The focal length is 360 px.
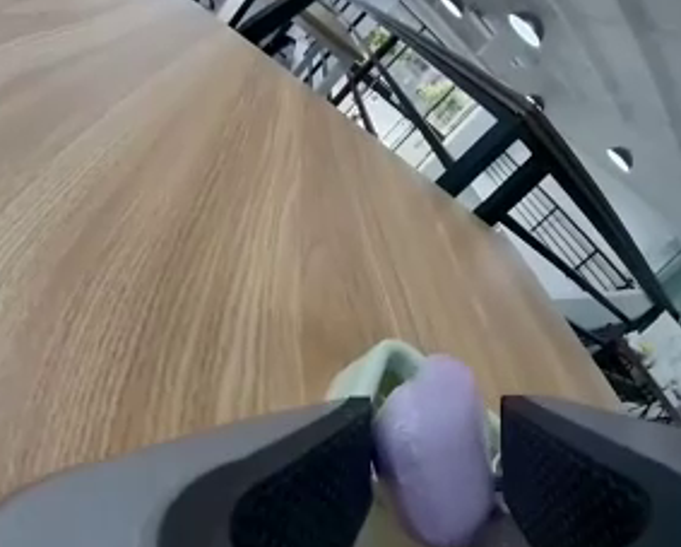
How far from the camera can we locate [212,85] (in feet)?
0.960

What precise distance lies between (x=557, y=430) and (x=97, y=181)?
19.5 centimetres

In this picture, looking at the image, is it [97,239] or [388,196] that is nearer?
[97,239]

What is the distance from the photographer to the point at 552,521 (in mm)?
67

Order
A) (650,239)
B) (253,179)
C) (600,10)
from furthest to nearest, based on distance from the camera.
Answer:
(650,239) → (600,10) → (253,179)

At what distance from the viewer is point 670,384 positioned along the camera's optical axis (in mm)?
1005

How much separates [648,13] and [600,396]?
5081mm

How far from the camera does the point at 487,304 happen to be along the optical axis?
386mm

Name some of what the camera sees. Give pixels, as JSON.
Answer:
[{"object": "pale green slotted soap dish", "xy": [352, 381]}]

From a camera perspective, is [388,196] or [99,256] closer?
[99,256]

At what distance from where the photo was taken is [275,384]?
0.154 meters

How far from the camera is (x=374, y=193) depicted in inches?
15.20

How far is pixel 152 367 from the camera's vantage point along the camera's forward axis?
125 millimetres

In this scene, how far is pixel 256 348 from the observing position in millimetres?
160

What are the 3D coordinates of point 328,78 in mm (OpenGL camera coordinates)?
(-77, 797, -1391)

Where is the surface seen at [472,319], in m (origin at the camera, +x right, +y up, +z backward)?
(0.124, -0.046, -0.333)

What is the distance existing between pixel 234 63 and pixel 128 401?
14.43 inches

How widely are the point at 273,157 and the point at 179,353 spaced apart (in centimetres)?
19.1
